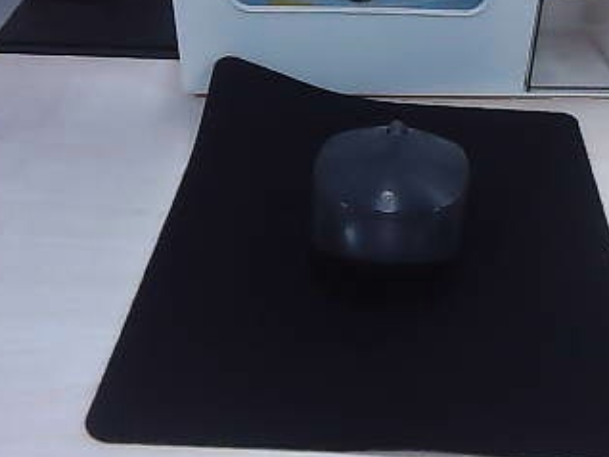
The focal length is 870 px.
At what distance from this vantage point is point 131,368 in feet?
0.95

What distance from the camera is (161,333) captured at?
302 mm

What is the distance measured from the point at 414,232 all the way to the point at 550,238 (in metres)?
0.07

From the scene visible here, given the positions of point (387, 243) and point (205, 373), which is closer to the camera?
point (205, 373)

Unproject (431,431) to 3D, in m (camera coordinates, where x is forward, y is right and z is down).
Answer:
(0.266, 0.039, 0.063)

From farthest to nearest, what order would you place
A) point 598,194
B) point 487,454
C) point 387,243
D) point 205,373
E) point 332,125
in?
point 332,125 → point 598,194 → point 387,243 → point 205,373 → point 487,454

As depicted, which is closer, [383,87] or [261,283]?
[261,283]

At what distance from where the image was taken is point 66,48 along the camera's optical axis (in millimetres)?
482

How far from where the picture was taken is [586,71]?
0.43m

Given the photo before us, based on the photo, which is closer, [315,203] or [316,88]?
[315,203]

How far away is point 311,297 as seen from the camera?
12.43 inches

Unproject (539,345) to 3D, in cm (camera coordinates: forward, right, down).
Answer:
(29.5, 8.1, 4.1)

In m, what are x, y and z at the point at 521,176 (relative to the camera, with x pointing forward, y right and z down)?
(0.382, 0.097, -0.023)

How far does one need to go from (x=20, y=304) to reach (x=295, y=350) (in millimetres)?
99

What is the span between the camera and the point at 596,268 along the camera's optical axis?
32.9cm

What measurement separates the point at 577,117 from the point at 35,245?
0.855 ft

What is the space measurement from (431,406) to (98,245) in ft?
0.48

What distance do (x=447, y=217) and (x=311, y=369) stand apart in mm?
77

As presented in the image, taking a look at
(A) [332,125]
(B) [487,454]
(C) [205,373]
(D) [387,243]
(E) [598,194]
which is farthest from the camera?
(A) [332,125]

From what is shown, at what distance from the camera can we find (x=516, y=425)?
267 mm

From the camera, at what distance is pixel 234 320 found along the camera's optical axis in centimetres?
30.7

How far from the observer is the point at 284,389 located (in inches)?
11.07

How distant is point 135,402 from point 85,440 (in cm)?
1.8
